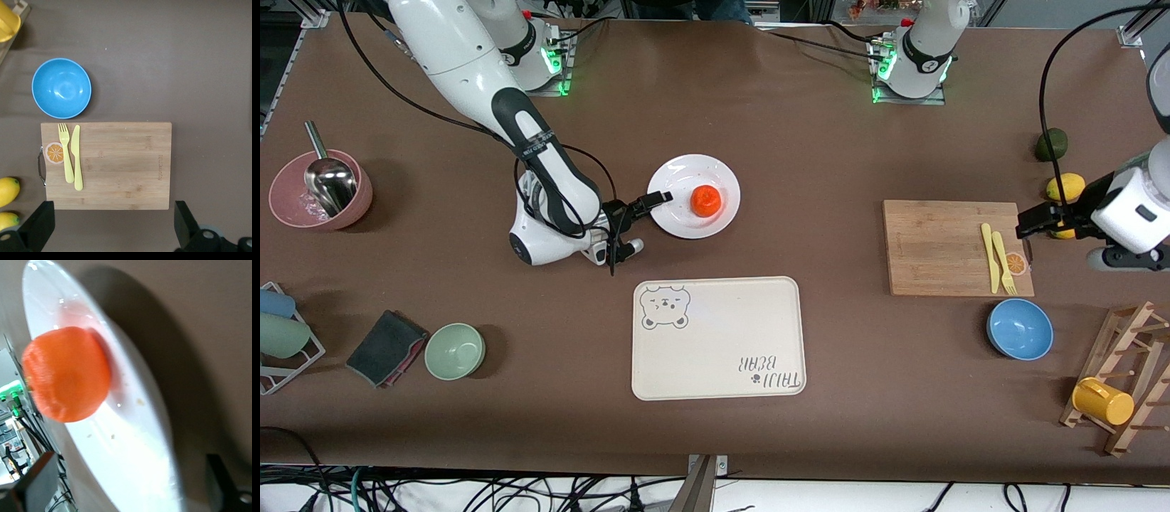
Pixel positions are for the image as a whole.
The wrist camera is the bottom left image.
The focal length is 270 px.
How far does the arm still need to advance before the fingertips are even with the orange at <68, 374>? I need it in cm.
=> 2.6 centimetres
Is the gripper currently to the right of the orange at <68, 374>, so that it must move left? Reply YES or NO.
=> YES
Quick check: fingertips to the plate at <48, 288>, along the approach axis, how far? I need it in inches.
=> 1.6 inches
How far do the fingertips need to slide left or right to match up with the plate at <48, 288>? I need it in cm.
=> 6.1 centimetres to the left
